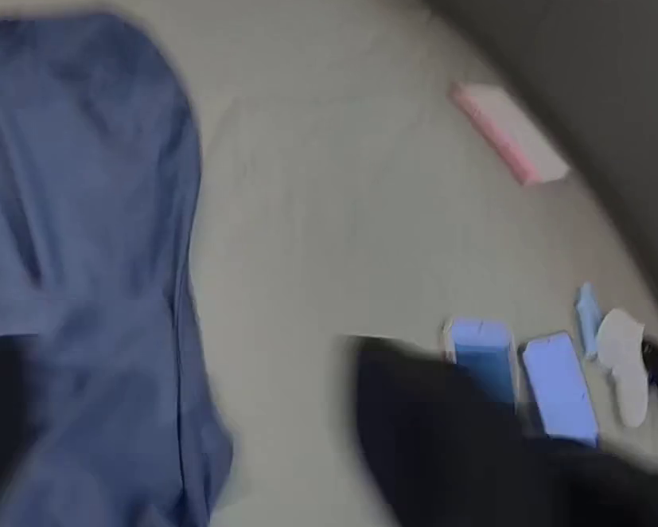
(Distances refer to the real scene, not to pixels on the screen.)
Q: How far from pixel x=459, y=95 is pixel x=473, y=280? Roughly is fine.
A: 0.38 m
Q: Does the gap between the lens and pixel x=173, y=29 exceed 0.2 m? (Y/N)
A: Y
Q: Please tell me the depth of pixel x=356, y=52 as seen from the camera. Roughly is fine.
A: 0.64 m
Q: Quick check: how far is pixel x=173, y=29 from pixel x=47, y=228? Roughly is fine.
A: 0.34 m
Q: Report the depth value at pixel x=143, y=158. Roughly is fine.
A: 0.35 m
